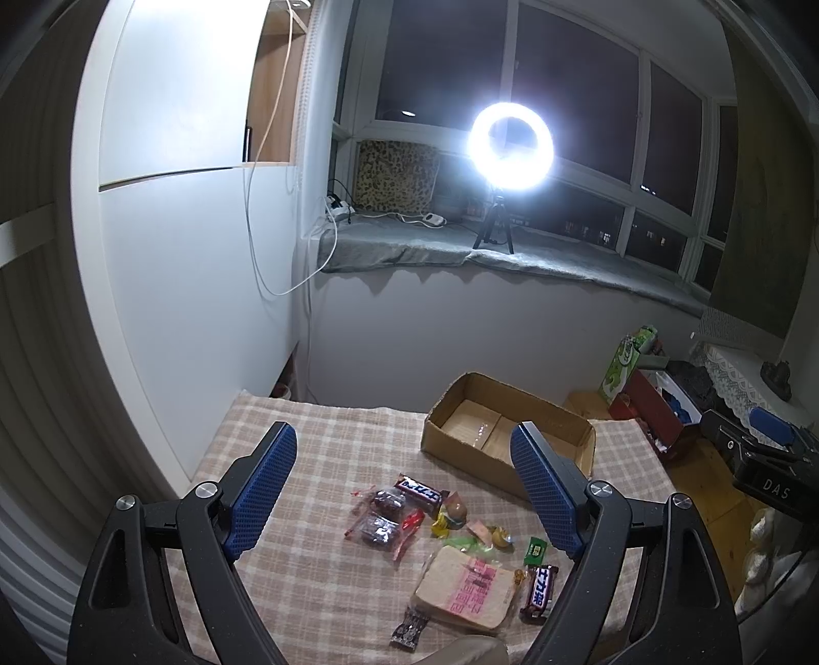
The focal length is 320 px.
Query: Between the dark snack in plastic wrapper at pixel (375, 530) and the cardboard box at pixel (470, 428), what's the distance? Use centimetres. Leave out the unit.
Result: 25.1
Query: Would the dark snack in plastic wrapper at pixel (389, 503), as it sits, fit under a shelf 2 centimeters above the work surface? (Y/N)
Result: N
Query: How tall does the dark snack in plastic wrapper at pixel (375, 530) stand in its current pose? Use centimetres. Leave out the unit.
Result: 2.8
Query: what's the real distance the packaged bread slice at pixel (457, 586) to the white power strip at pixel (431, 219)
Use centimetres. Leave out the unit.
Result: 116.2
